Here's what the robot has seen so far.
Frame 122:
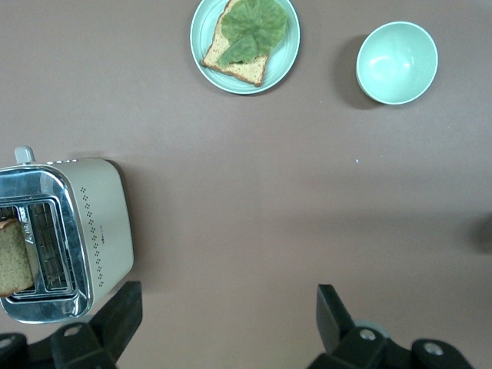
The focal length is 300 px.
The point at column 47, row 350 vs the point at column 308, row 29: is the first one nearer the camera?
yes
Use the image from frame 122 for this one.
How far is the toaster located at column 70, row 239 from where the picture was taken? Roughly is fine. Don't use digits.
four hundred fifty-one millimetres
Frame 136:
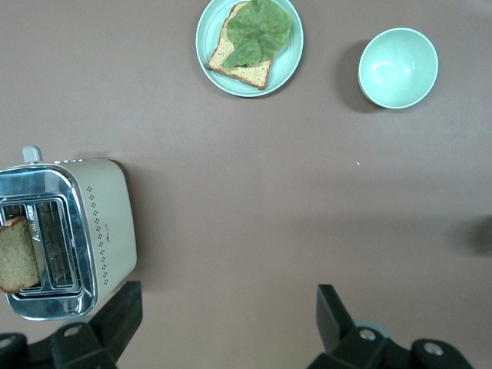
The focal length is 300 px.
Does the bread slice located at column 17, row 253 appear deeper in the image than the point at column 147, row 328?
no
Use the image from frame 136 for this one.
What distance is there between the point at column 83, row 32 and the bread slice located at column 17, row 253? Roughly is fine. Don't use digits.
four hundred thirty millimetres
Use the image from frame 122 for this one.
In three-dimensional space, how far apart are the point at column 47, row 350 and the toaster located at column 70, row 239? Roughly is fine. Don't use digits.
four hundred six millimetres
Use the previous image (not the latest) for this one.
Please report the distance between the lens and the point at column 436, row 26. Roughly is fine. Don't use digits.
five hundred forty-three millimetres
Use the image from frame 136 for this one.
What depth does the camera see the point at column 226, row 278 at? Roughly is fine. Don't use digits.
six hundred forty-one millimetres
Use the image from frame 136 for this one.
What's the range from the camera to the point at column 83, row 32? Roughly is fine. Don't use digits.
five hundred eighty-three millimetres
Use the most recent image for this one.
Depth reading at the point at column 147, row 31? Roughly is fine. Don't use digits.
five hundred seventy-eight millimetres
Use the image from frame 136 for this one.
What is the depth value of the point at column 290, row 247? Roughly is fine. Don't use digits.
six hundred twenty-five millimetres
